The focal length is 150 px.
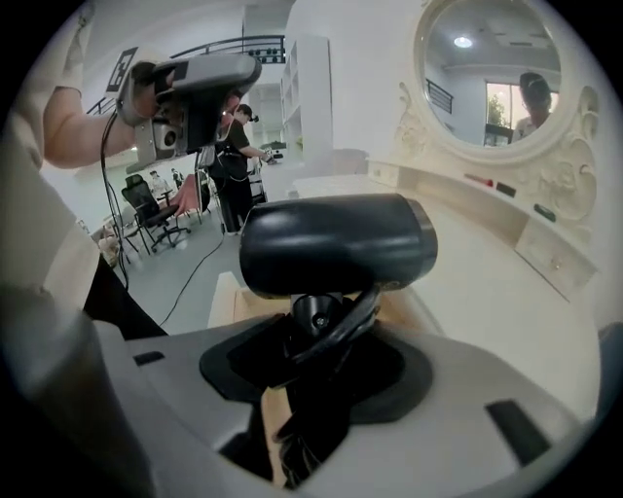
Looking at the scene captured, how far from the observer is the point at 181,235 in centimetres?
172.1

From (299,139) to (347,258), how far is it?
1683 millimetres

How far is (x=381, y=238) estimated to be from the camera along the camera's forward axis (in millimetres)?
77

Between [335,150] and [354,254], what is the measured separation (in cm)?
119.9

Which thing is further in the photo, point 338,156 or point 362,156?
point 338,156

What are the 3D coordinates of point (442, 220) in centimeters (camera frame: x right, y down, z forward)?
(28.0, -5.6, 25.9)

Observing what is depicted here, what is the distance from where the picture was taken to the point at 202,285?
1011 millimetres

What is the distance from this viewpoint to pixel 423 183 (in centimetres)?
42.8

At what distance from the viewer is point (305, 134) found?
0.94m

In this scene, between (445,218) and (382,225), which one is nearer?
(382,225)

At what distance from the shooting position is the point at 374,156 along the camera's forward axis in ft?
2.17

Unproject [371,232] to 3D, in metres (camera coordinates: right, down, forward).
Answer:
(0.032, -0.007, 0.078)

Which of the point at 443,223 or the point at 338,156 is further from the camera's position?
the point at 338,156

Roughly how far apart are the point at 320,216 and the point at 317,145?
1.20 meters

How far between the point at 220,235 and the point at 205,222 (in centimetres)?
72.0

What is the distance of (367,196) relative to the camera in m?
0.09

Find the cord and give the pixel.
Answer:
(350,316)

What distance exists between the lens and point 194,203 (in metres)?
1.79
